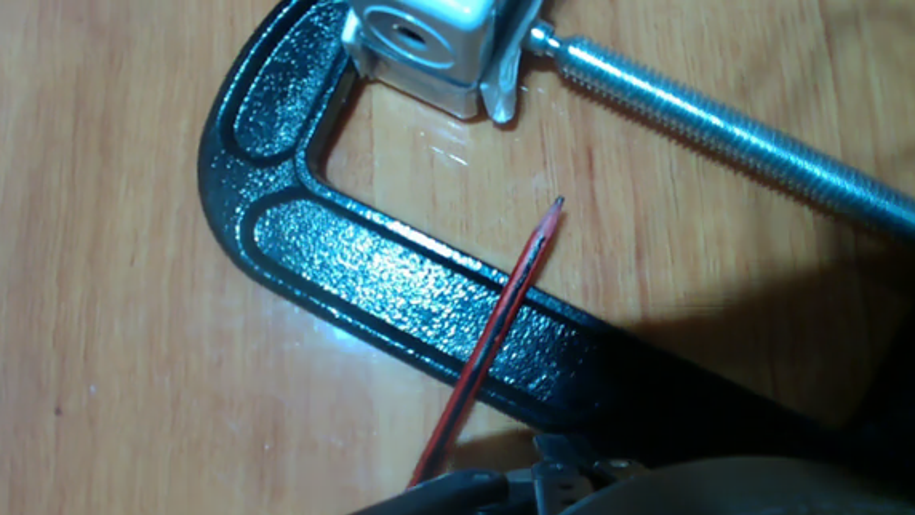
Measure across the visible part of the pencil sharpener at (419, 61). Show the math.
True span ≈ 6.0 cm
Opposite edges: (354, 61), (519, 61)
Span in the image = 519 - 354 = 165 px
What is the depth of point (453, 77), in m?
0.239
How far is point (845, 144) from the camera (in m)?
0.271
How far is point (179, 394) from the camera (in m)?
0.276
